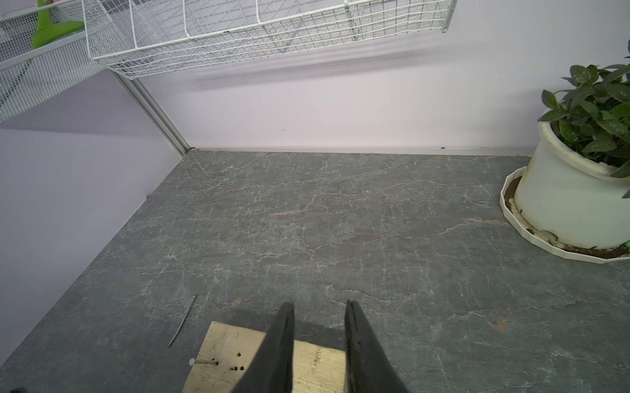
In this image, the depth of the spot at pixel column 343, row 184 is roughly 49.1 centimetres.
The spot at pixel column 447, row 207 is more remote from the camera than the spot at pixel column 524, row 352 by 13.9 centimetres.
Between the loose nail at column 182, row 321 and the spot at pixel column 113, row 295, the one lying at greater depth is the spot at pixel column 113, row 295.
The estimated depth of the spot at pixel column 117, row 279 from the camera is 46.2 centimetres.
The straight-line distance between the spot at pixel column 312, row 279 and the loose nail at column 182, row 321 is 23.0 centimetres.
Seen from the camera, of the spot at pixel column 312, row 279 and the spot at pixel column 316, row 330 the further one is the spot at pixel column 312, row 279.
The vector from the spot at pixel column 343, row 184 to the spot at pixel column 117, row 279 has a length of 51.3 centimetres.
Going straight from the spot at pixel column 447, row 207 to the spot at pixel column 524, row 352 covers 20.6 centimetres.
